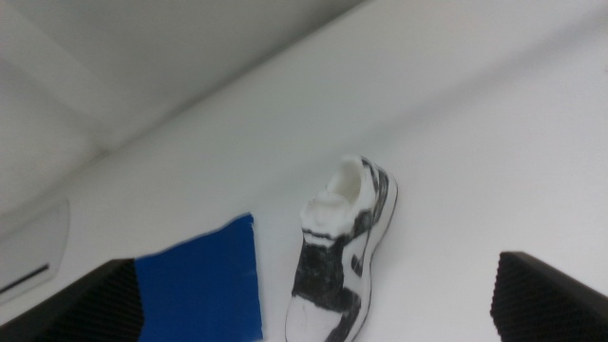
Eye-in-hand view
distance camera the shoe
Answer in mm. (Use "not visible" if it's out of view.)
303 mm, roughly.
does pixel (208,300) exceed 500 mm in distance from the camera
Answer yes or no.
no
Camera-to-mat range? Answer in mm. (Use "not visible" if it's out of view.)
421 mm, roughly.
